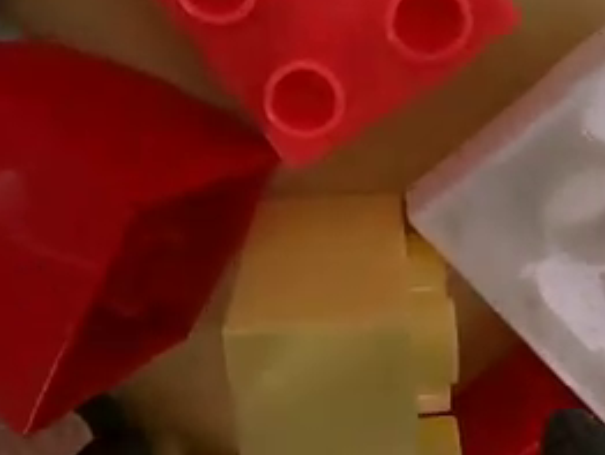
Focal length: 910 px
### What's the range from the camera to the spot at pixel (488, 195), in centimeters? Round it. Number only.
11

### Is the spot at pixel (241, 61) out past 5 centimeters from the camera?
yes

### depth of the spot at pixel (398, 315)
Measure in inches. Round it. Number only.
4

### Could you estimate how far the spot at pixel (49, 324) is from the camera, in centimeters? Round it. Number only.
10

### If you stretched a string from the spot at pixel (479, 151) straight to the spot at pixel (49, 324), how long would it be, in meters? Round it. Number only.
0.05

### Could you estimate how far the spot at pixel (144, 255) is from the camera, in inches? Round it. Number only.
4

